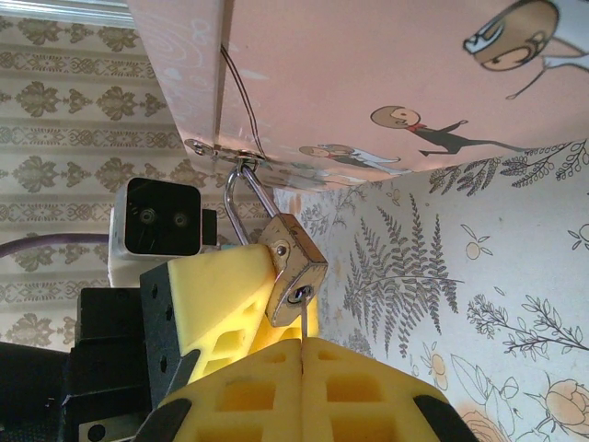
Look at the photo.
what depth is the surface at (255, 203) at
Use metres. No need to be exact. about 0.73 metres
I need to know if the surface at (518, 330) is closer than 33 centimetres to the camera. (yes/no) yes
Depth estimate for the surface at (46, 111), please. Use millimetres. about 663 millimetres
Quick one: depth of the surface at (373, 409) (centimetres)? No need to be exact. about 6 centimetres
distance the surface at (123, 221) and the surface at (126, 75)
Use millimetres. about 648 millimetres
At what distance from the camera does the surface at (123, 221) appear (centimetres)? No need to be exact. about 18 centimetres
